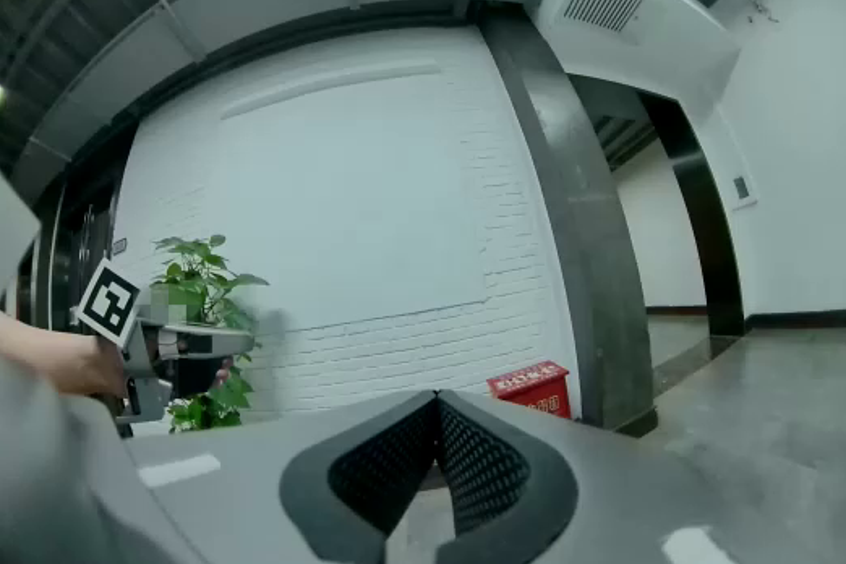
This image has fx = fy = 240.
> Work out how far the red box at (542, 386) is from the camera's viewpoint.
~1.022 m
